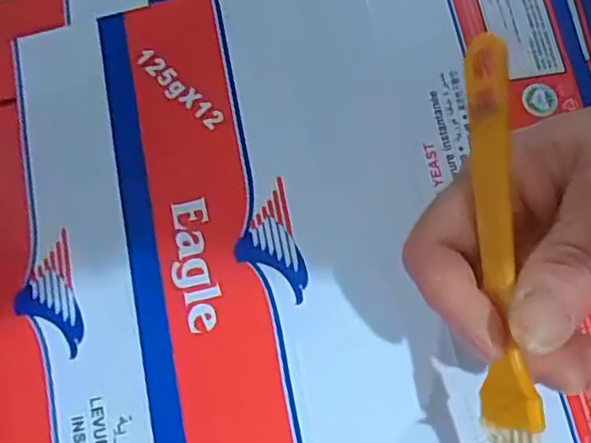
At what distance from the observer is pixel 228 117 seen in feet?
0.909

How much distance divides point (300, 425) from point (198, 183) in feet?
0.349

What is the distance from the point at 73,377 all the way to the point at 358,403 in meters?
0.108

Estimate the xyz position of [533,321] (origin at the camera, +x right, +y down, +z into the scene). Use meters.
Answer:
(0.064, 0.027, 0.157)

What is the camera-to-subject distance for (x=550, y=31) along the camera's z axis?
27.1 cm

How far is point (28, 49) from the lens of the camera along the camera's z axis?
0.309m

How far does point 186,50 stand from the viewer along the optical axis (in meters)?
0.290

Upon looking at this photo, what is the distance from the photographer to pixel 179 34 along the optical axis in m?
0.295

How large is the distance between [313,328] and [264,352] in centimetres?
2.1

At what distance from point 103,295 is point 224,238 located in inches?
2.03

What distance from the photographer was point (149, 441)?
0.239m

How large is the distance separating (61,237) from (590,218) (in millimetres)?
203

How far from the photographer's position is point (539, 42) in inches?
10.61

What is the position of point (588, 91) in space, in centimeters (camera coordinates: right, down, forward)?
(12.9, -5.7, 26.3)

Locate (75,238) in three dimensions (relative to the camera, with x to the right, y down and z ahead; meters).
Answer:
(-0.084, 0.009, 0.274)

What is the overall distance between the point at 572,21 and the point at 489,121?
0.475 feet

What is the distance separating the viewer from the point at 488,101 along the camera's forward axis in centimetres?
17.4

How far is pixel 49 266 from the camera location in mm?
271
